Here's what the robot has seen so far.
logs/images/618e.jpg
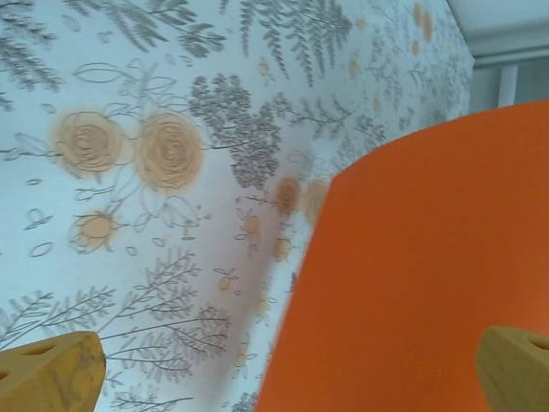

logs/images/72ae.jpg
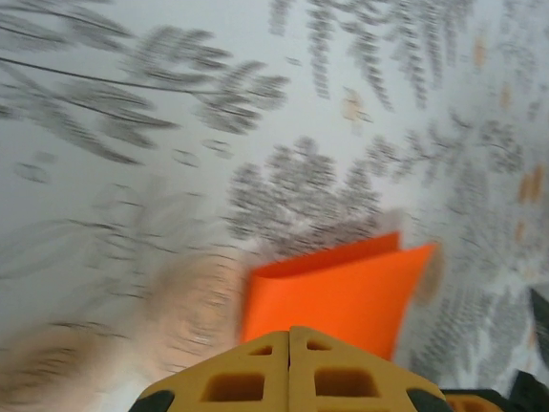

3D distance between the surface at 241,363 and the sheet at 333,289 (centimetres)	8
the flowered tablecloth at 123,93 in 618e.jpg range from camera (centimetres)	17
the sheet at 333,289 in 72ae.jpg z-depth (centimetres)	15
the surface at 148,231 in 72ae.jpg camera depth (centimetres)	10
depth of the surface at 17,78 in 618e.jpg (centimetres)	14
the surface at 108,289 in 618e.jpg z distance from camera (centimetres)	18
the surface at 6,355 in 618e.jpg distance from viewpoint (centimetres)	8
